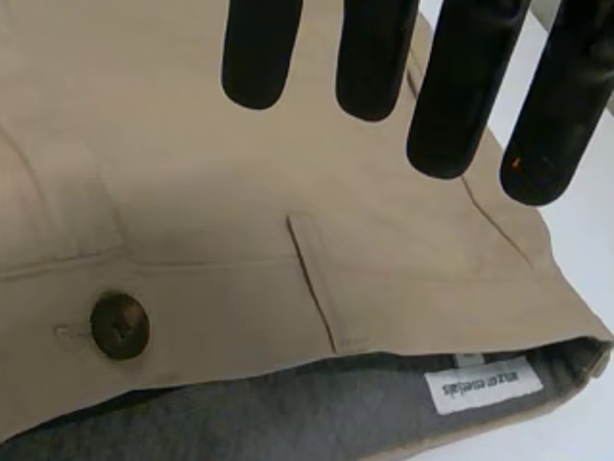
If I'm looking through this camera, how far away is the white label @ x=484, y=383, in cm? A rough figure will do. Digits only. 31
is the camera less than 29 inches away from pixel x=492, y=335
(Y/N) Y
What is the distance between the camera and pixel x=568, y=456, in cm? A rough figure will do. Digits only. 32
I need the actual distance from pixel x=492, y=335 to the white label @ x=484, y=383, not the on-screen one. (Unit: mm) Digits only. 20
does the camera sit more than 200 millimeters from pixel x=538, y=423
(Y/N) Y
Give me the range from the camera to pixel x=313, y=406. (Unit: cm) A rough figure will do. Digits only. 24
